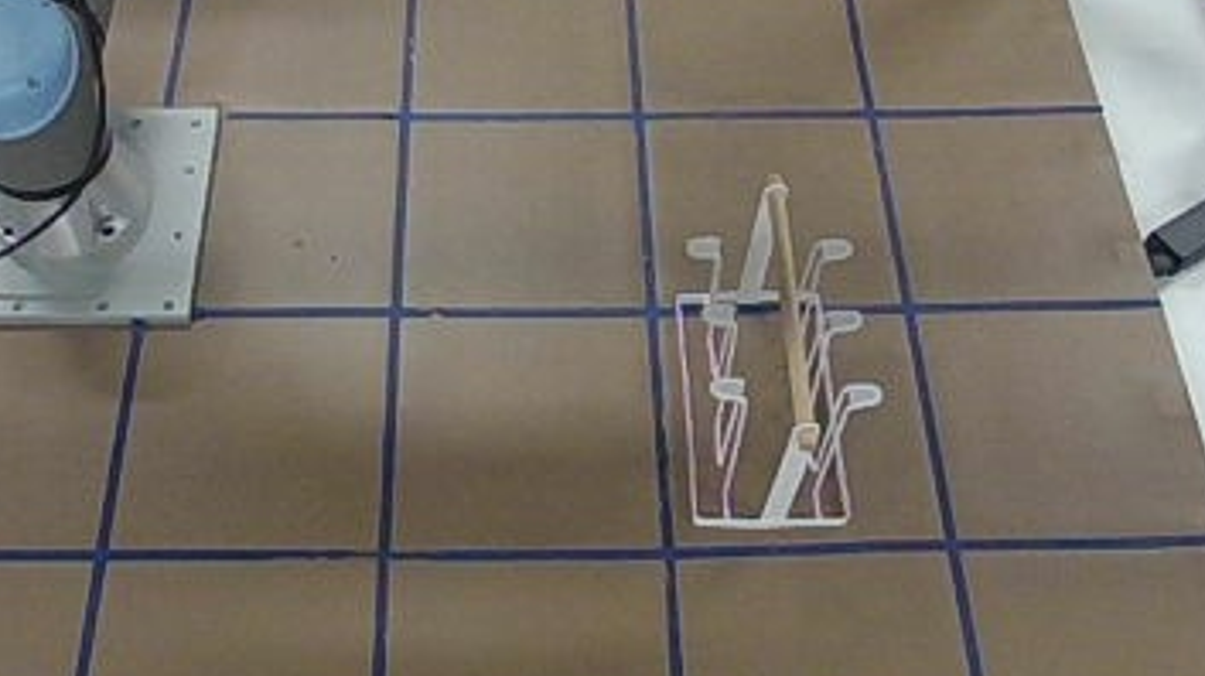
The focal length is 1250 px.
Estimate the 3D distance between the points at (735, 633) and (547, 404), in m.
0.26
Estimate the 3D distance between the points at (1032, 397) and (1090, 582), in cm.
17.4
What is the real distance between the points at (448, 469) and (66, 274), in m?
0.41
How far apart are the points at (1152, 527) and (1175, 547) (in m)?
0.03
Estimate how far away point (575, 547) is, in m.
1.06
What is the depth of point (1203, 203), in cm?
131.1
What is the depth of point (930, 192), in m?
1.24
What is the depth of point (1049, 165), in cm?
125.7
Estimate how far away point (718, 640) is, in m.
1.02
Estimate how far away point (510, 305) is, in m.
1.18
